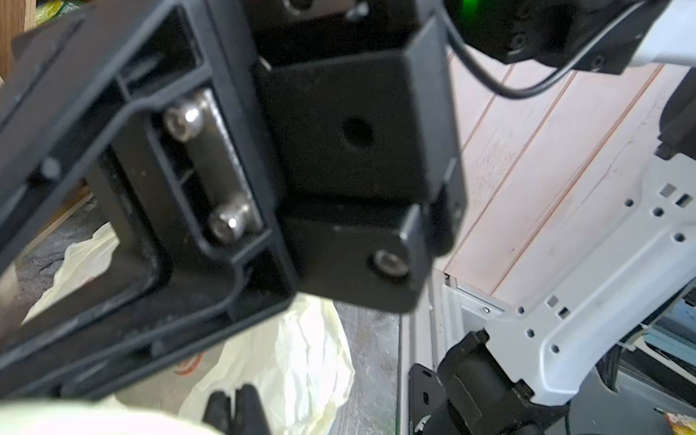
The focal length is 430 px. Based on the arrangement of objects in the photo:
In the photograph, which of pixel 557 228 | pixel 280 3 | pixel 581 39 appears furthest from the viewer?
pixel 557 228

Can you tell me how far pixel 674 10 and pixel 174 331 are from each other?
0.723 ft

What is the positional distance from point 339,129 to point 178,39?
1.25 inches

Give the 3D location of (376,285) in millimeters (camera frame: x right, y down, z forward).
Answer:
(4, 12, 90)

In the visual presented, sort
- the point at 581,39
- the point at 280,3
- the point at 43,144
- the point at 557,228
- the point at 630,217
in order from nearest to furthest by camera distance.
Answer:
the point at 43,144
the point at 280,3
the point at 581,39
the point at 630,217
the point at 557,228

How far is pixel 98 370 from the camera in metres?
0.071

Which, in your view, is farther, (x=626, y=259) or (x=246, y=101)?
(x=626, y=259)

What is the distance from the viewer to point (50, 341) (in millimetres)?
70

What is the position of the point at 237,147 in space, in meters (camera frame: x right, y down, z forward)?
(-0.020, -0.012, 0.076)

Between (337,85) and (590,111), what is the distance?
67.4 centimetres

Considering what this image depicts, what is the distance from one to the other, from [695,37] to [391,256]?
206mm

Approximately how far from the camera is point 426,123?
0.251ft

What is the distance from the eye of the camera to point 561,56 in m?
0.170

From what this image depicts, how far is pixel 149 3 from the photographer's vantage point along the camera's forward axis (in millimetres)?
60

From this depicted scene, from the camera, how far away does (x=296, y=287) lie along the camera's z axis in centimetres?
9.8

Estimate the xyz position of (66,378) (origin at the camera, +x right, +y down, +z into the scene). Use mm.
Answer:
(-46, 25, 66)

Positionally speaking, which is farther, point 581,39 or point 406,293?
point 581,39

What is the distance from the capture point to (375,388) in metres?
0.546

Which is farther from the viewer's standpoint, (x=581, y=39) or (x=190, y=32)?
(x=581, y=39)

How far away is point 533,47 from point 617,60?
3.5 cm

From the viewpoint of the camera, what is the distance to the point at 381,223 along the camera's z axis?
8.2cm

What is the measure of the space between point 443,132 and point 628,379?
82.5 centimetres

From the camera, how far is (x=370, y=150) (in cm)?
8.0
